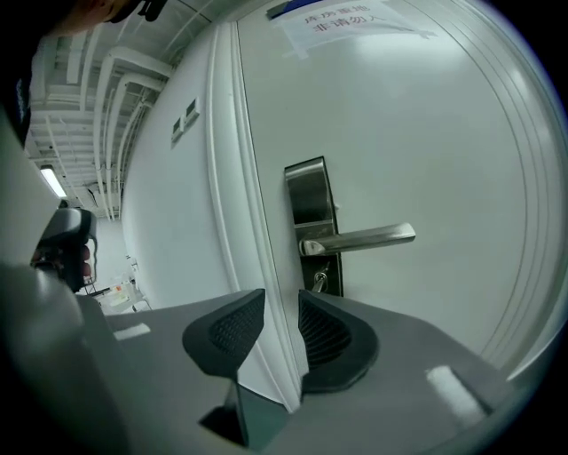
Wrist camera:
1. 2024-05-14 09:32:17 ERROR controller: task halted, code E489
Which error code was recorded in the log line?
The log line recorded error code E489.
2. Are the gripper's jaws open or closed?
Open
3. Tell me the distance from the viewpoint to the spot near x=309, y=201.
That's 20.8 cm.
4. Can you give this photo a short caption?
Gripper facing a white door's metal handle
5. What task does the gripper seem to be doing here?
Opening or unlocking a door
